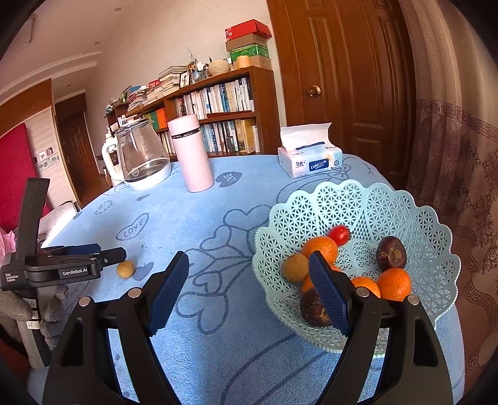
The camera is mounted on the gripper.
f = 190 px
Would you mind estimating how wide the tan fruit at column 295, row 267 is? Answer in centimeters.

2.8 cm.

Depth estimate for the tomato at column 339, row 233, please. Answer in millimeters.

201 mm.

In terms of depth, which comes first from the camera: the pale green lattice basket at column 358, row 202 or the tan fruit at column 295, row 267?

The tan fruit.

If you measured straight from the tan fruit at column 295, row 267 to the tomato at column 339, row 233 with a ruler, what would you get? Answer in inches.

3.0 in.

